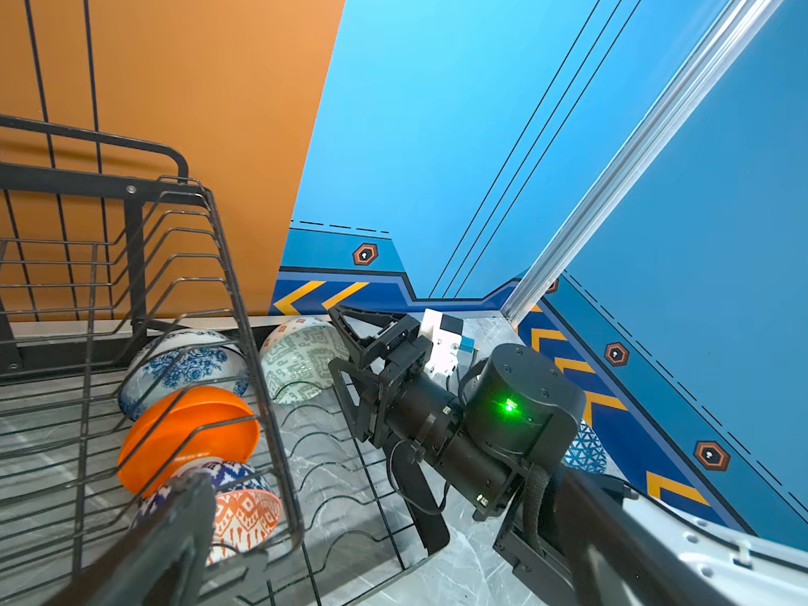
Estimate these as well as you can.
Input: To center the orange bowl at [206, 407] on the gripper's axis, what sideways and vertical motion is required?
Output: left: 15.7 centimetres and down: 13.7 centimetres
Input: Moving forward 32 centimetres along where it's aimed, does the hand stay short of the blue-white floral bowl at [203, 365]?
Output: nope
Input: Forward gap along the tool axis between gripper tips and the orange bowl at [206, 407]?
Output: 17.5 centimetres
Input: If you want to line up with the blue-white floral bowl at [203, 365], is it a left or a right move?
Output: left
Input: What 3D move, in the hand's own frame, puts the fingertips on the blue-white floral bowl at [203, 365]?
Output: left: 17.5 centimetres, down: 12.5 centimetres and forward: 21.4 centimetres
